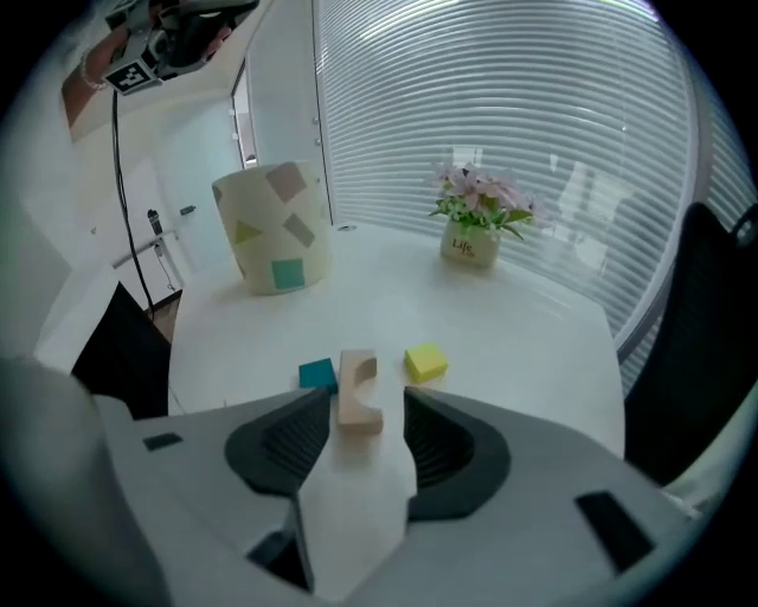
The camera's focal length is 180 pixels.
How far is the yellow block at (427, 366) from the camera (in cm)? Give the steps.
Physical size ≈ 3.4 cm
Opposite edges: (419, 345), (432, 380)
Size in pixels = √((432 − 419)² + (380 − 345)²) = 37 px
Distance from the camera = focal length × physical size ÷ size in pixels = 180 × 3.4 ÷ 37 = 16.5 cm
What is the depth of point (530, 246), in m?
0.31
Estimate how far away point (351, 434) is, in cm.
12.0
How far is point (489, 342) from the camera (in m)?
0.18
